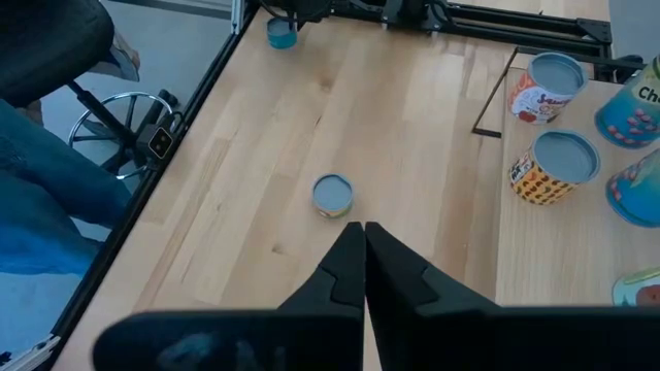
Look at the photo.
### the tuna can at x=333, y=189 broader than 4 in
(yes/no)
no

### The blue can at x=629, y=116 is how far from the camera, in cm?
around 37.1 cm

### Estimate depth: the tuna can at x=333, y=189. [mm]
around 526 mm

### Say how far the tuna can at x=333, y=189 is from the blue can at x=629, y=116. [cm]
around 37.5 cm

